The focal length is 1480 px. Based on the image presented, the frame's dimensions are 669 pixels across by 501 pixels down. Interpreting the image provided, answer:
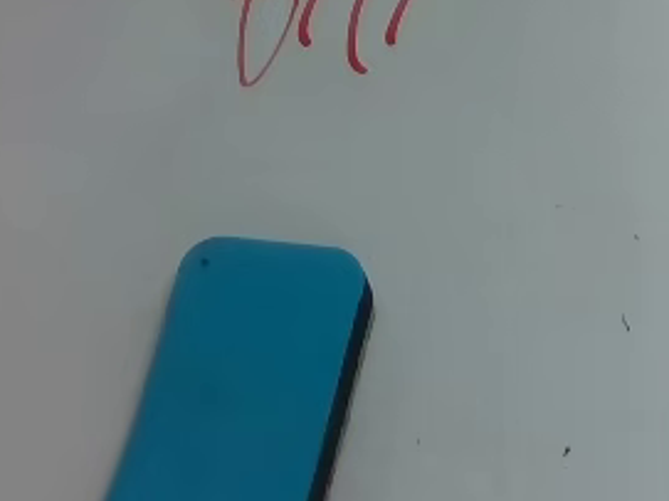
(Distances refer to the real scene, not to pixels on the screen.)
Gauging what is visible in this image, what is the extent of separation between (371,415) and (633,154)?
107 mm

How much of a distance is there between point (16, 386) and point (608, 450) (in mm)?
163

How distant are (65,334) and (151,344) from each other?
0.026 meters

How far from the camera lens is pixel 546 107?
434 mm

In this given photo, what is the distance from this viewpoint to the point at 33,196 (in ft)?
1.498

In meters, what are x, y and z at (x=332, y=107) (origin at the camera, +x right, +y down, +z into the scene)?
(-0.001, -0.044, 0.452)

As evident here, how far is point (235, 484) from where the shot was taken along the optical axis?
1.242 feet

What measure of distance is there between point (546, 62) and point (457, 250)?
0.234ft

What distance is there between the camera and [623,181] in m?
0.414

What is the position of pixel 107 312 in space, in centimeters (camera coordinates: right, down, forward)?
(-6.3, 1.7, 42.7)

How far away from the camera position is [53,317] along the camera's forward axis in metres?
0.430

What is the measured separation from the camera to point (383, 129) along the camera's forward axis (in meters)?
0.443

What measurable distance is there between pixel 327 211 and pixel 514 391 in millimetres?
82

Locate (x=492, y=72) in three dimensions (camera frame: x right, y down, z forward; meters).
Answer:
(0.048, -0.054, 0.447)

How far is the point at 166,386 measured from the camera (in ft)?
1.313

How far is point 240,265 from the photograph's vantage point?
41.4cm

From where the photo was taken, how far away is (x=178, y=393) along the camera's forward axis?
0.397 m

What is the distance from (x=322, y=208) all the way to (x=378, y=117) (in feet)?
0.118
